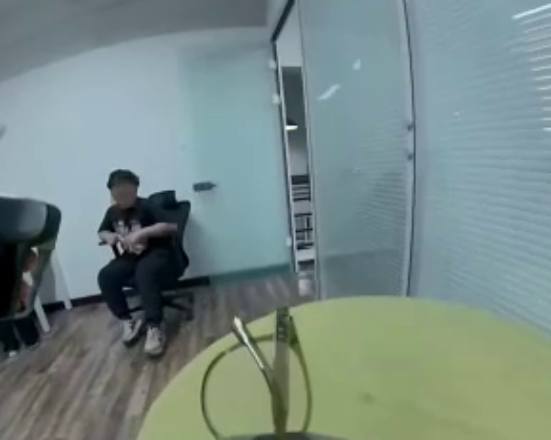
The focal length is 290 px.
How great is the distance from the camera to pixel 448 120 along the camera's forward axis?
0.72 metres

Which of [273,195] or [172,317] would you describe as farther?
[273,195]

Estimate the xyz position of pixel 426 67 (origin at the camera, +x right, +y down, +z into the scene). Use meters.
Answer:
(0.426, -0.459, 0.773)

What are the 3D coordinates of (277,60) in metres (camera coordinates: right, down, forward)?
(0.018, -1.456, 2.565)

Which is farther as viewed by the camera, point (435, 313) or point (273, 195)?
point (273, 195)

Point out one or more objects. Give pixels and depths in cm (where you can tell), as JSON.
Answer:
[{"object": "worktop", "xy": [481, 397], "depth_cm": 31.6}, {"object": "glasses", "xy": [264, 360]}]

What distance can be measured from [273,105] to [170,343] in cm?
216.6

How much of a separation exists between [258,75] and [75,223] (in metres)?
2.14

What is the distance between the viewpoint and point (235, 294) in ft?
8.07

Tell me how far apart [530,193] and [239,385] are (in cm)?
68.1

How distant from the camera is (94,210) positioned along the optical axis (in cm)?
244.1

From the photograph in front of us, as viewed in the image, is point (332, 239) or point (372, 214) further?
point (332, 239)

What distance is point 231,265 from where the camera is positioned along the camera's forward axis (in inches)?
106.90

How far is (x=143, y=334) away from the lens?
1.89 meters

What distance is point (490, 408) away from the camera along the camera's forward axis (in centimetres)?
29.2

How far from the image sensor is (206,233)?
263.8 centimetres

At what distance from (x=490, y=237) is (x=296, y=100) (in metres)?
2.42

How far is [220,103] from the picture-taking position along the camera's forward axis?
2.54 meters
